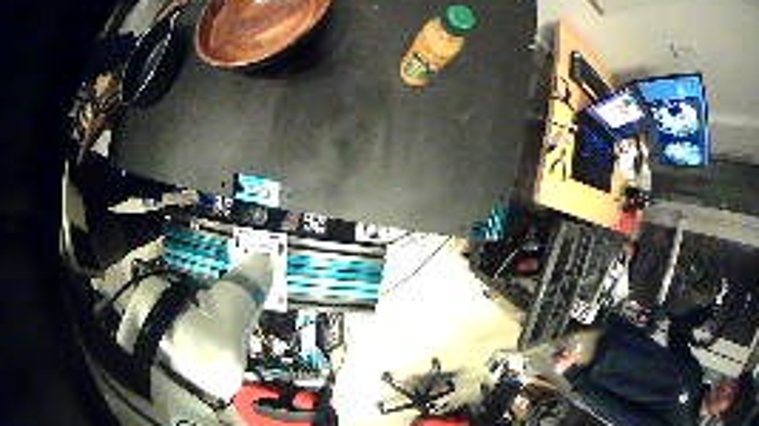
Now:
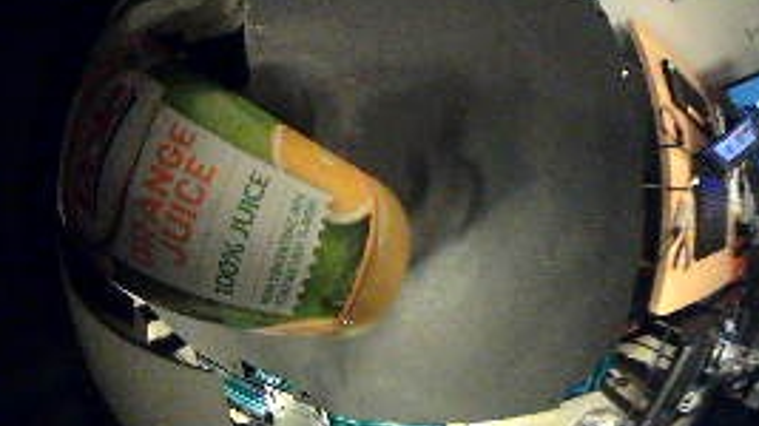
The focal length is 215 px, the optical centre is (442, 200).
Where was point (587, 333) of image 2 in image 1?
[484, 178]
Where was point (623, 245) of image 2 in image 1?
[509, 134]
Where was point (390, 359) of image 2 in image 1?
[366, 159]
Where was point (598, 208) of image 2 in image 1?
[494, 107]
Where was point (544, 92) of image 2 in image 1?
[475, 42]
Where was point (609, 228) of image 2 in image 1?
[500, 120]
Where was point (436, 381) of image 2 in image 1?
[391, 181]
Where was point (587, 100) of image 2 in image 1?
[500, 54]
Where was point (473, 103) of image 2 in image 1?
hidden
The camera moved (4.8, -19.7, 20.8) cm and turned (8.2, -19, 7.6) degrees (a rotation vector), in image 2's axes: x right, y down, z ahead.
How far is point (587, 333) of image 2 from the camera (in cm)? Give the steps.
Same point in image 1: (484, 178)
Lens distortion: too large to triangulate
Estimated depth ≈ 23.7 cm
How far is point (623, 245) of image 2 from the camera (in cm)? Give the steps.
Same point in image 1: (509, 134)
Lens distortion: too large to triangulate
Estimated depth ≈ 25.6 cm
